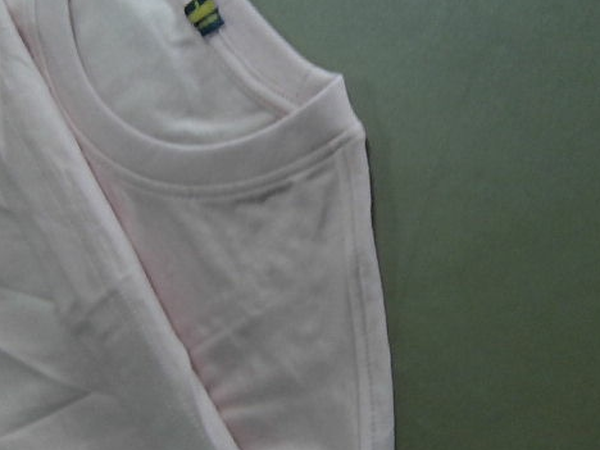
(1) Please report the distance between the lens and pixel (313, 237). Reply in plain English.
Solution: The image puts pixel (313, 237) at a depth of 0.218 m.
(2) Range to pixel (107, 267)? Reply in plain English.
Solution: Pixel (107, 267) has a depth from the camera of 0.238 m.
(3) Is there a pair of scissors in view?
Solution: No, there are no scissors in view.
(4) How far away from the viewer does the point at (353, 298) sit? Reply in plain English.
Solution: The point at (353, 298) lies at roughly 0.212 m from the camera.
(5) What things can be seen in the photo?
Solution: A pale pink garment with a small dark and yellow neck label lies on a plain greenish surface.
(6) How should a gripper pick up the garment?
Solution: Pinch a fold or edge of the fabric firmly and lift it slowly so that it doesn't slip or snag.
